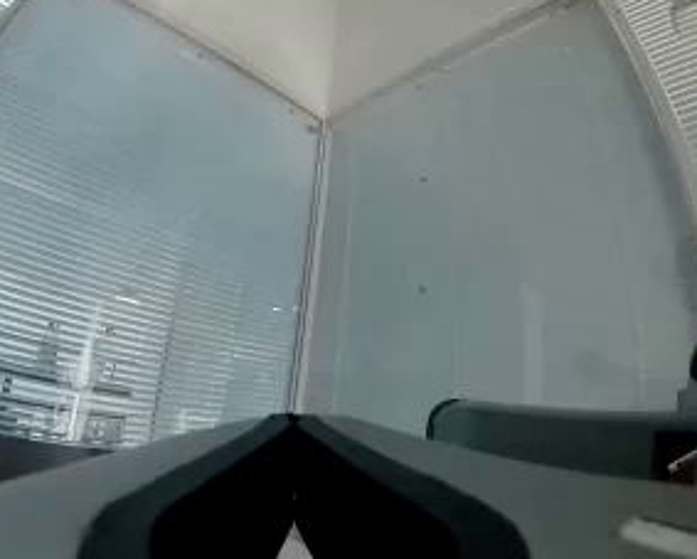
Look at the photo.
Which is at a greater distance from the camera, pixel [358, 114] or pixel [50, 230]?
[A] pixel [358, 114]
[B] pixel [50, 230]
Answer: A
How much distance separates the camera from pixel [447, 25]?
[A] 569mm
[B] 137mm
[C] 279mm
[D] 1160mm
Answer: D
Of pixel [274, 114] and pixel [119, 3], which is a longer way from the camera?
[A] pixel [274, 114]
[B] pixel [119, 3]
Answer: A
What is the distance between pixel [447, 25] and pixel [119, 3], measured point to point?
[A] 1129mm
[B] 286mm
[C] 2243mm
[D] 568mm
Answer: A
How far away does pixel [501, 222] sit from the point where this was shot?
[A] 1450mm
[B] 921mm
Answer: B
